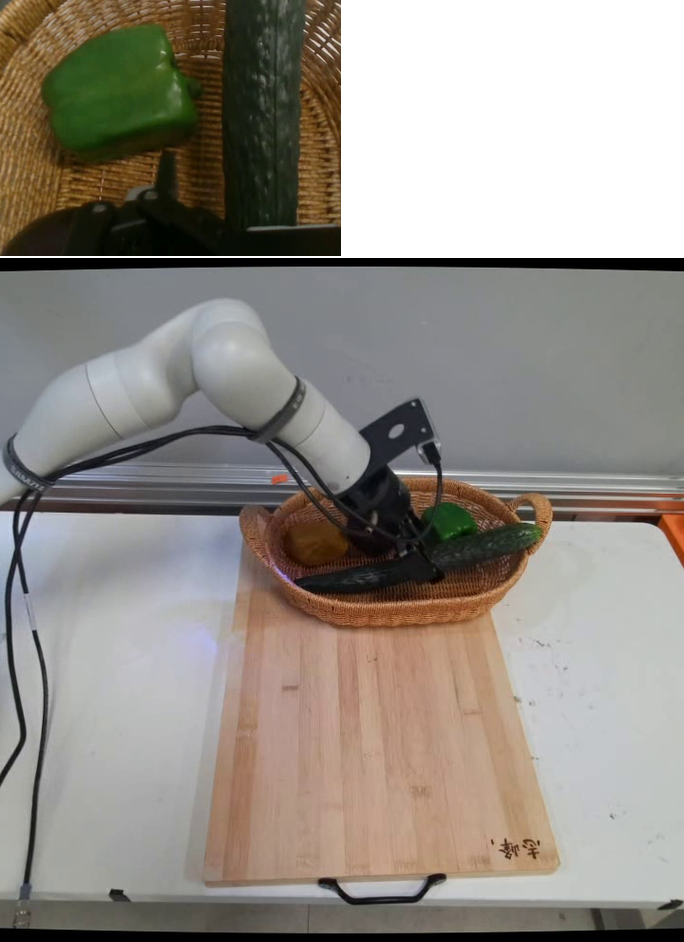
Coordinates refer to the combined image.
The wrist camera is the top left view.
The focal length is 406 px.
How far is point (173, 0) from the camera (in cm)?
28.0
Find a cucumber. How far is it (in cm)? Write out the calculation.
Pixel: (266, 81)
Endpoints: (223, 77), (301, 81)
Size in the image = √((301 - 223)² + (81 - 77)²) = 78 px
Physical size ≈ 3.6 cm
Distance = focal length · physical size / size in the image = 406 · 3.6 / 78 = 18.7 cm
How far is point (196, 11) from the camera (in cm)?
28.4
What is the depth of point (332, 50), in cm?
25.4
